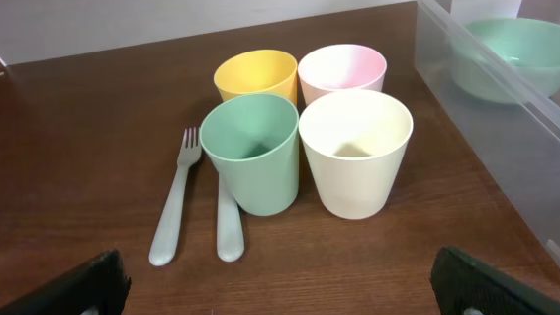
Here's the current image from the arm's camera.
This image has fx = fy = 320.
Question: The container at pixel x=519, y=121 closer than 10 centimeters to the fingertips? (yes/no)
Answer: No.

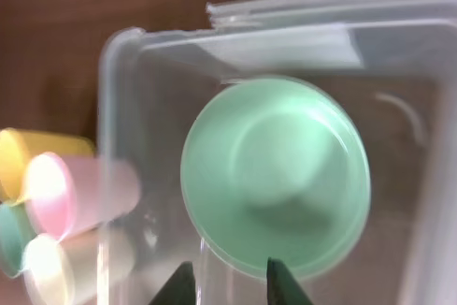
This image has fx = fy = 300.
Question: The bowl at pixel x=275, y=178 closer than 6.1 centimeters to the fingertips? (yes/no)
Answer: No.

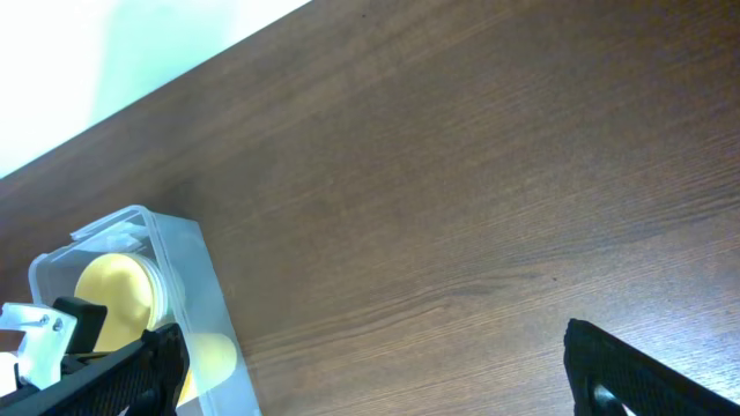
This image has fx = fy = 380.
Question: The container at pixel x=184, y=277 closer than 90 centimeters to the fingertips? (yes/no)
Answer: Yes.

